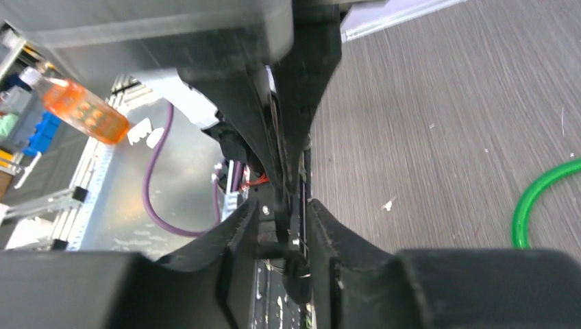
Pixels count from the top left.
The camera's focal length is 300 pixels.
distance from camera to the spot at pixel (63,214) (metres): 0.648
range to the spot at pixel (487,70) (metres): 0.384
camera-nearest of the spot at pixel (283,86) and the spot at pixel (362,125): spot at pixel (283,86)
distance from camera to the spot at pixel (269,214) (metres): 0.408
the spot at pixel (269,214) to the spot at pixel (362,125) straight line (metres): 0.184
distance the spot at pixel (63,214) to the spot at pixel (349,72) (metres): 0.670
